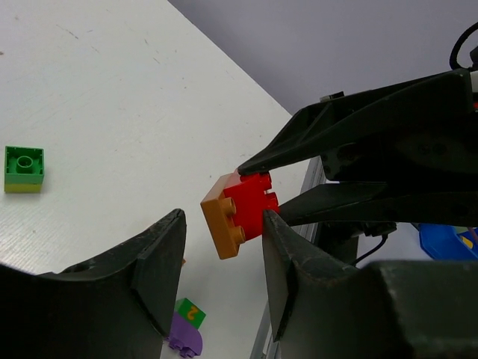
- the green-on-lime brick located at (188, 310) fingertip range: 219 mm.
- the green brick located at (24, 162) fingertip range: 255 mm.
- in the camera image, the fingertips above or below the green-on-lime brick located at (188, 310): Above.
